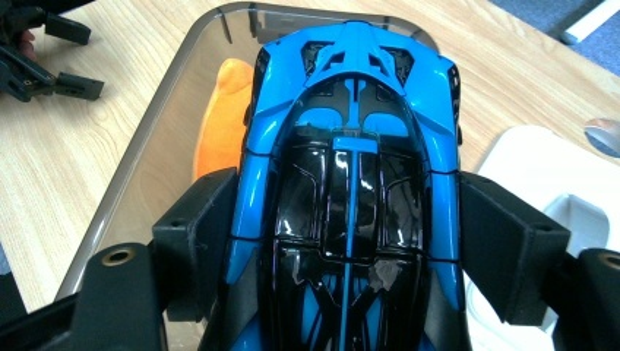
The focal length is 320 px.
Looking at this photo, is the spot at pixel (544, 135) farther from the camera than the spot at pixel (418, 68)? Answer yes or no.
yes

The spot at pixel (418, 68) from the spot at pixel (78, 119), distance? Give it in cm.
37.1 cm

What's the extra depth of the spot at pixel (78, 119) beyond the spot at pixel (225, 164)? Give it in cm.
14.4 cm

Please report the distance between the lens and the spot at pixel (217, 299). Give it in cm.
7.7 cm

Would the spot at pixel (266, 114) be more than 4 cm from the camera in this shot? Answer yes or no.
yes

